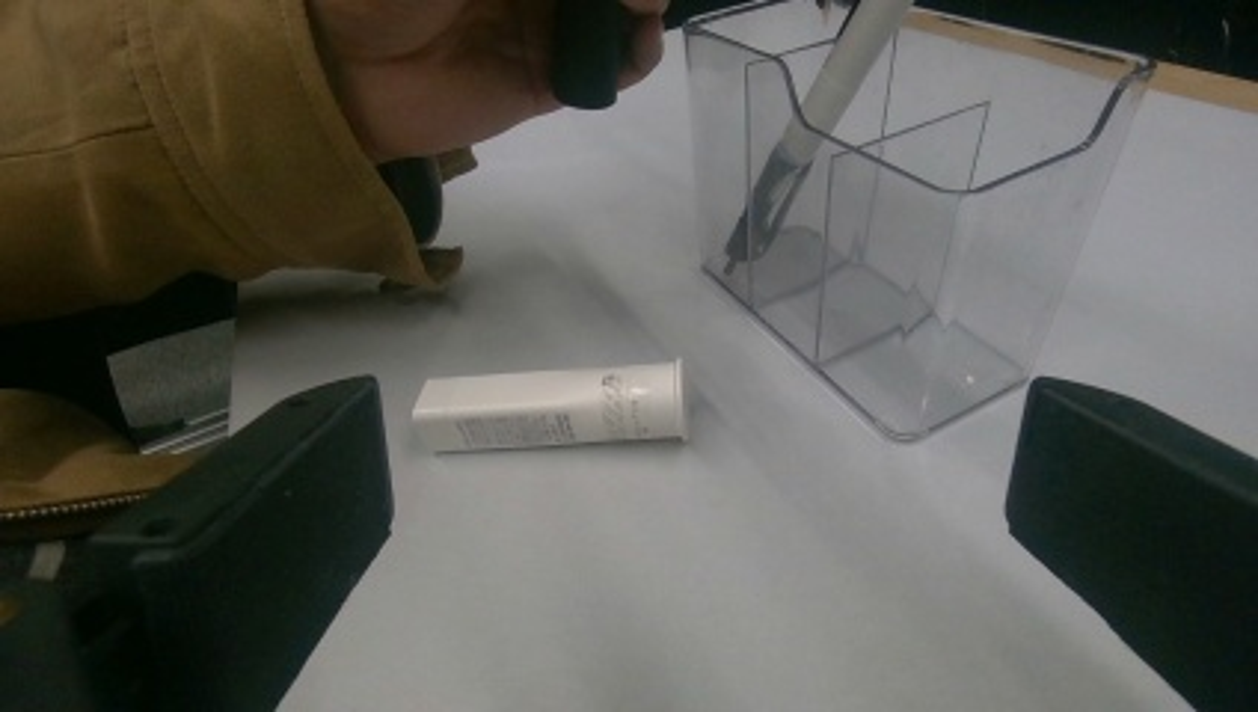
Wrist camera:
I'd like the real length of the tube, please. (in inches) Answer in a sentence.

It measures roughly 3.4 in.

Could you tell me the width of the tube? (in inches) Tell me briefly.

Roughly 1.0 in.

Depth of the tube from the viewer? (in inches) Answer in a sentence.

It's about 8.0 in away.

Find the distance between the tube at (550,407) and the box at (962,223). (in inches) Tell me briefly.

4.9 in or so.

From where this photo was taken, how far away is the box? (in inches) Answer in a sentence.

The depth is 5.9 in.

